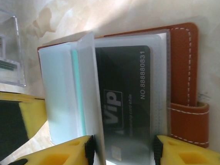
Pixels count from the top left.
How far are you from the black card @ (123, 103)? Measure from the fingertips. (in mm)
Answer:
24
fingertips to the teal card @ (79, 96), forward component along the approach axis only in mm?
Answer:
35
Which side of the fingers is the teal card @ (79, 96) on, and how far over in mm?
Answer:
35 to the left
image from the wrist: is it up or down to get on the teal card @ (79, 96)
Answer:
up
